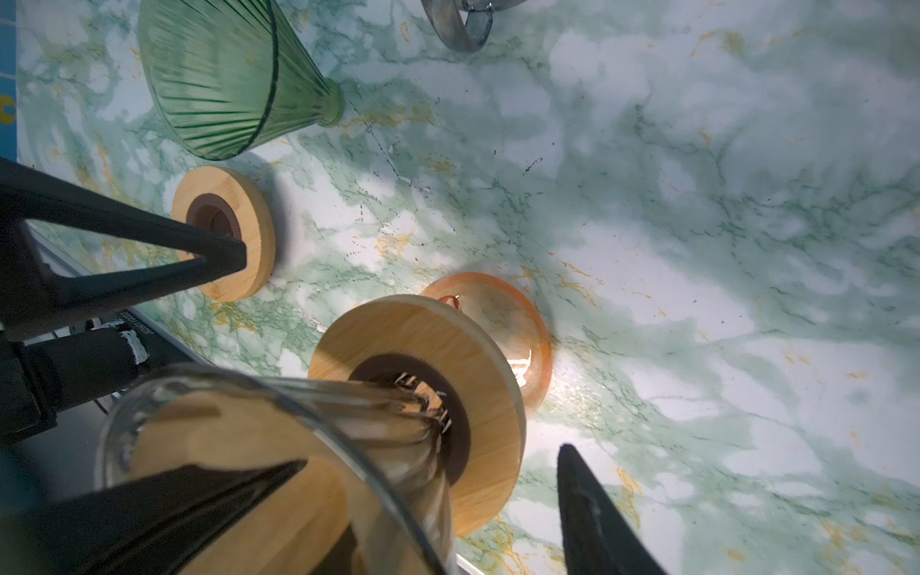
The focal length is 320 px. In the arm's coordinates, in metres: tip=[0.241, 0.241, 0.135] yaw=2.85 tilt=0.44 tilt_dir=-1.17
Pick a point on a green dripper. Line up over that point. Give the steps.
Green dripper: at (222, 85)
Where the gripper would land: (503, 414)
Error right in the image ≈ -0.184 m
Error up in the image ≈ 0.145 m
Image right, in the arm's axes = (cos(yaw), sin(yaw)) = (cos(2.85), sin(2.85)) = (-0.958, 0.287)
Image up, in the arm's axes = (-sin(yaw), cos(yaw)) = (-0.287, -0.958)
Move = error right × image right + error up × image up = -0.184 × (-0.958, 0.287) + 0.145 × (-0.287, -0.958) = (0.135, -0.192) m
Goal = tip + move = (0.241, 0.241) + (0.135, -0.192) = (0.376, 0.049) m
Length of the move = √(0.135² + (-0.192)²) = 0.235 m
Lined up before moving (within 0.02 m)? 0.235 ≥ 0.02, so no
